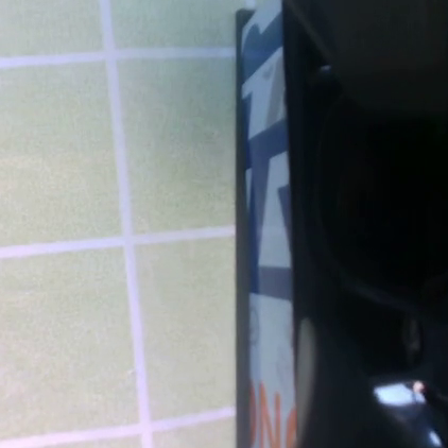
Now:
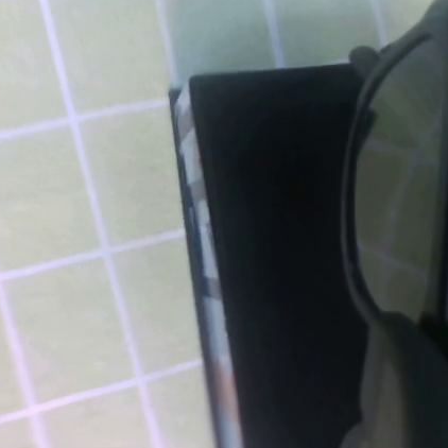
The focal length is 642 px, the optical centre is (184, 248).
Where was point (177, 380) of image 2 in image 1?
[198, 433]
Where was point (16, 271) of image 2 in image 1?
out of view
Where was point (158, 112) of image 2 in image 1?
[221, 63]
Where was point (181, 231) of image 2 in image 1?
[230, 226]
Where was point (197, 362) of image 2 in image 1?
[228, 412]
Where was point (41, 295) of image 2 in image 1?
[29, 288]
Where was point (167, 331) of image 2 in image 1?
[193, 363]
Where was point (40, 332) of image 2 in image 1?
[20, 339]
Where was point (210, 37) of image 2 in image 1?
out of view
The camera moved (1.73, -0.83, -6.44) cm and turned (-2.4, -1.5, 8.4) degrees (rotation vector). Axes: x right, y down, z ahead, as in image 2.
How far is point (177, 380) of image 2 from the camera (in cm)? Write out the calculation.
Same point in image 1: (198, 433)
Lens distortion: small
Without the rotation = (198, 433) rotated by (2.4, 1.5, -8.4) degrees = (239, 399)
Shift in x = 239 - 177 = 62 px
Pixels from centre = 239 - 184 = 55 px
Depth = (focal length × move right - pixels from centre × move ahead) / shift = (642 × 1.73 - 55 × (-6.44)) / 62 = (1110.66 - (-354.2)) / 62 = 1464.86 / 62 = 23.6 cm
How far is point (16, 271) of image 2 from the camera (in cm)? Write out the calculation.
Same point in image 1: out of view, so can't triangulate
Estimated depth ≈ 23.0 cm
